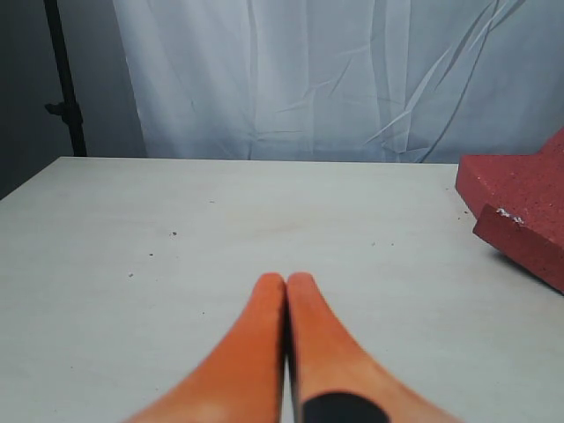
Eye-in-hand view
The askew brick near (514,193) is located 44.6 centimeters from the end effector's fingertips.
